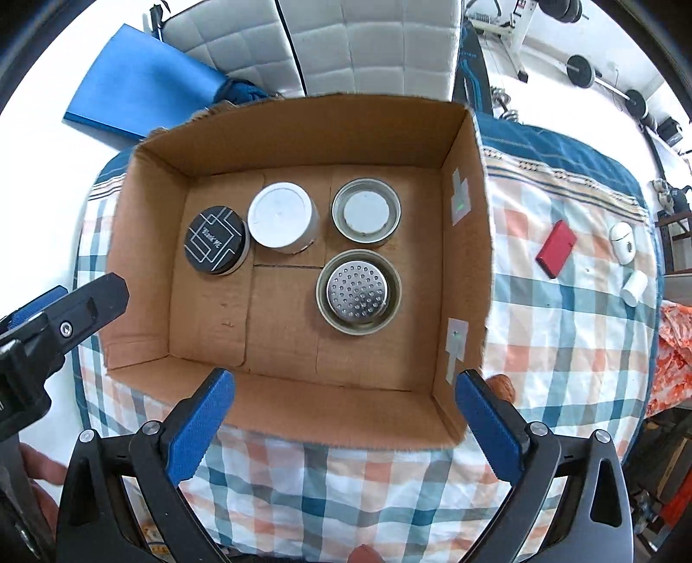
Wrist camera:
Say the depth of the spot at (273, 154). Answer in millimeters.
254 mm.
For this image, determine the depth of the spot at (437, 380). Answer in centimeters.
23.5 cm.
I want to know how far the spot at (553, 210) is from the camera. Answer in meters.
0.235 m.
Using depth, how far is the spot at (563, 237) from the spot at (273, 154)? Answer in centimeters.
34.8 cm.
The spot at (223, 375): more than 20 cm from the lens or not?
No.
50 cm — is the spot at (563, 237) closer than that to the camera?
Yes.
